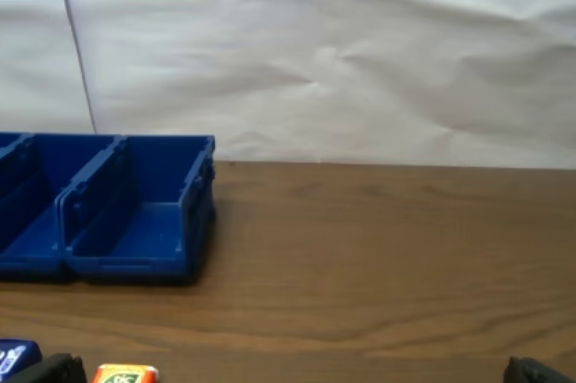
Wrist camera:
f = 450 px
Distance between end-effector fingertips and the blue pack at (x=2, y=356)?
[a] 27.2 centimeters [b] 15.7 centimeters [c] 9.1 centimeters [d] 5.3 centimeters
[a]
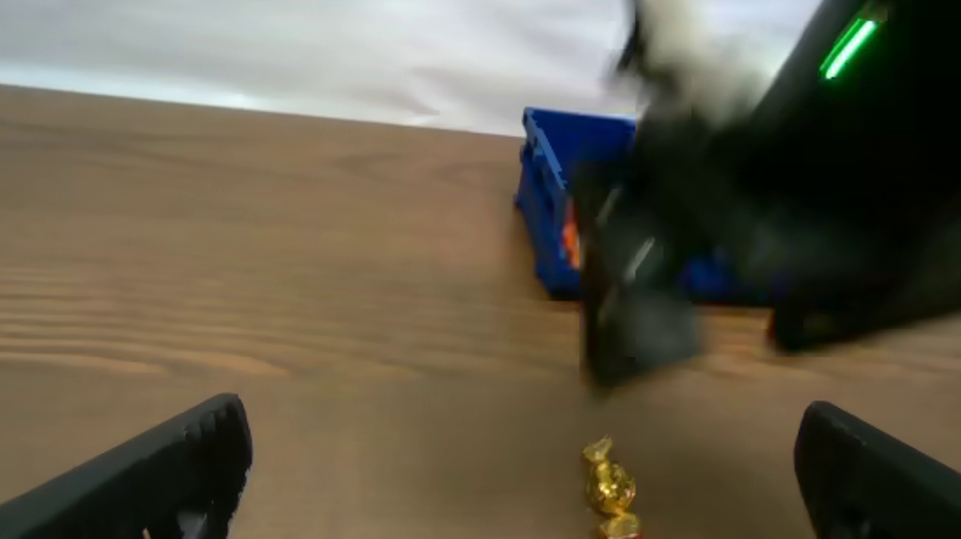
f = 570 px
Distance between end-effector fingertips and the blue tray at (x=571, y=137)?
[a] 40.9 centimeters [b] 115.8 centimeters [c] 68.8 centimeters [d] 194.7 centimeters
[a]
